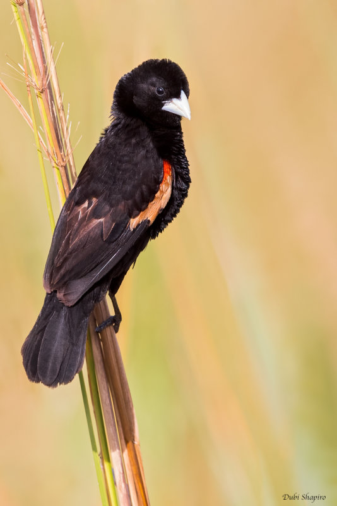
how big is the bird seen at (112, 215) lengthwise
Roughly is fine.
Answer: 16 centimeters.
